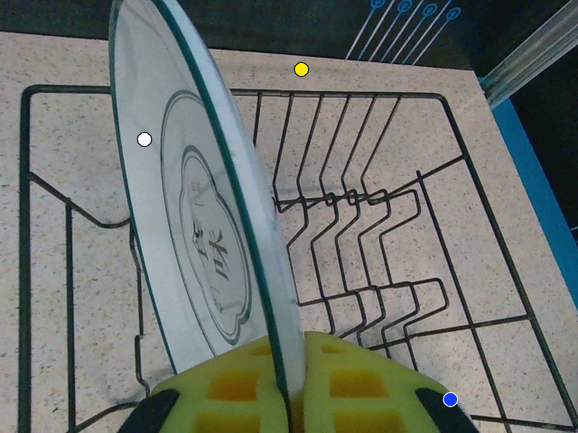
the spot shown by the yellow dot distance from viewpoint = 0.443 m
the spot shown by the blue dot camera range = 0.059 m
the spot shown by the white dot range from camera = 0.171 m
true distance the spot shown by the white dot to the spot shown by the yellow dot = 0.322 m
